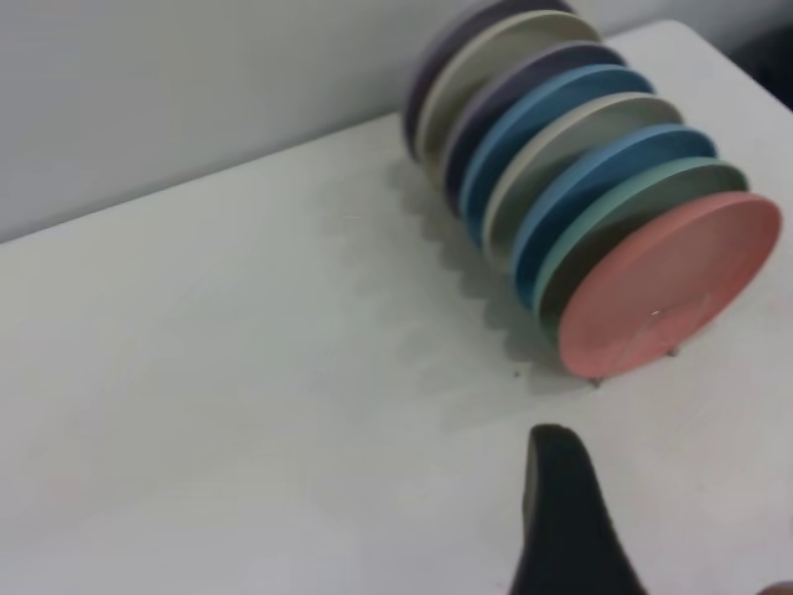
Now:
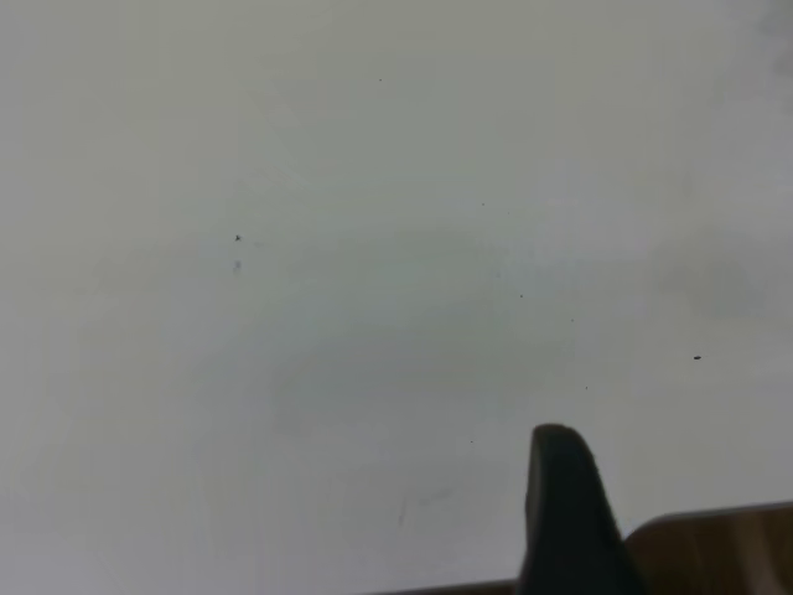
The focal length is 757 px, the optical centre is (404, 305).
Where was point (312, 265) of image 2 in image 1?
out of view
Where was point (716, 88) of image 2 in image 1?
[392, 459]
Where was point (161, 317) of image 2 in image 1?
out of view
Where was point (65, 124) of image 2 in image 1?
out of view
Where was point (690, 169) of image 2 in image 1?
[389, 545]
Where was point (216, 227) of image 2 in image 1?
out of view
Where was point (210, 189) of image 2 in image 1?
out of view
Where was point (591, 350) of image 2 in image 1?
out of view
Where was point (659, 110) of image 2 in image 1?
[351, 496]
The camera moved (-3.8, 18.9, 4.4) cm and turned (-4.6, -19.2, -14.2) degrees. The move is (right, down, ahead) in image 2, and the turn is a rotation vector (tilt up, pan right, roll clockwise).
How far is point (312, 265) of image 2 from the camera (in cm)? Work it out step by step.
Same point in image 1: out of view, so can't triangulate
Depth by eye ≈ 38.8 cm
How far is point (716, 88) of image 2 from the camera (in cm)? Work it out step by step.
Same point in image 1: (392, 459)
Lens distortion: small
With the camera's turn undone = (392, 459) rotated by (4.6, 19.2, 14.2) degrees = (618, 426)
Disparity in y = 426 - 88 = 338 px
Pixels from centre = 426 - 305 = 121 px
Depth = (focal length · move down - pixels from centre · move ahead) / disparity = (757 · 18.9 - 121 · 4.4) / 338 = (14307.3 - 532.4) / 338 = 13774.9 / 338 = 40.8 cm
